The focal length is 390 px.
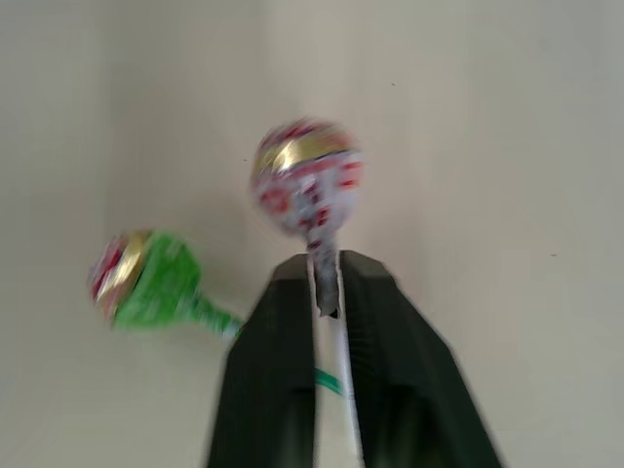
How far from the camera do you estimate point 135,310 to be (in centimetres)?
10.4

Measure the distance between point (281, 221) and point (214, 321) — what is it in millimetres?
37

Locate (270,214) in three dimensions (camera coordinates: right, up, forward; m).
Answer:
(-0.009, 0.005, 0.095)

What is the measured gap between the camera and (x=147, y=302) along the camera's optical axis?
0.10 metres

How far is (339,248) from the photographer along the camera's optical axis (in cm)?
10.8

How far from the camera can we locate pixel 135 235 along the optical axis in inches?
4.25

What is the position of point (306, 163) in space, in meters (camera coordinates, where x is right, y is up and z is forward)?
(0.000, 0.016, 0.088)

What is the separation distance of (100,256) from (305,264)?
2.44 inches

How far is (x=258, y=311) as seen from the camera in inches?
2.88

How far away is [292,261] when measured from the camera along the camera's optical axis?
92mm

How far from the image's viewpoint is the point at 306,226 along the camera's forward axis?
0.09 meters

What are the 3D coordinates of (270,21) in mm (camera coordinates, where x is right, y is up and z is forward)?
(-13, 77, 138)

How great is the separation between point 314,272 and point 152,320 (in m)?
0.05

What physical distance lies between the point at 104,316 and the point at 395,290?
3.11 inches

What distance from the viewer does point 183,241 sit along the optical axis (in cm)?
11.3

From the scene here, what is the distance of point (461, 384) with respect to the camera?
0.06 m

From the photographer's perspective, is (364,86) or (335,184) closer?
(335,184)

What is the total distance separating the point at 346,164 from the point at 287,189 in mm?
15

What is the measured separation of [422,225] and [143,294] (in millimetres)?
84
